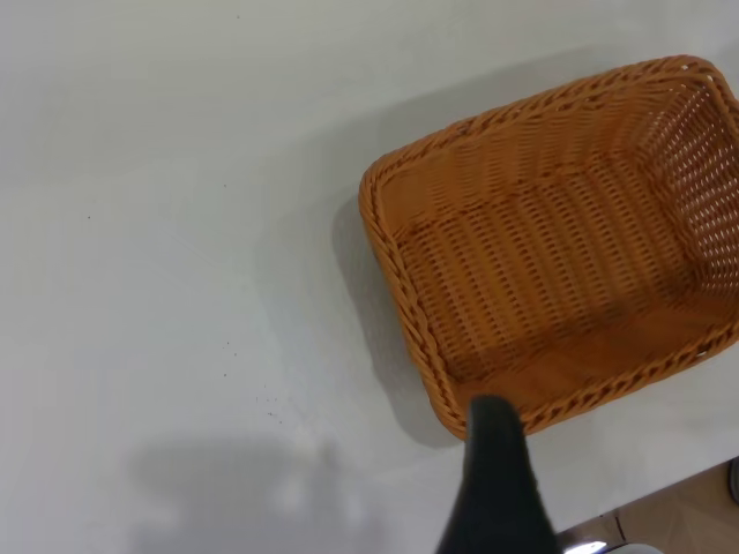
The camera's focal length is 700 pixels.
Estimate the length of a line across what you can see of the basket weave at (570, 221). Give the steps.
Physical size ≈ 21.3 cm
Edge pixels: (527, 98), (631, 390)
Size in pixels = sqrt((631 - 527)^2 + (390 - 98)^2) = 310 px
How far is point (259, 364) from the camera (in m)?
0.513
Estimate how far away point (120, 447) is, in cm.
48.5
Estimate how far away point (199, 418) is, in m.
0.498
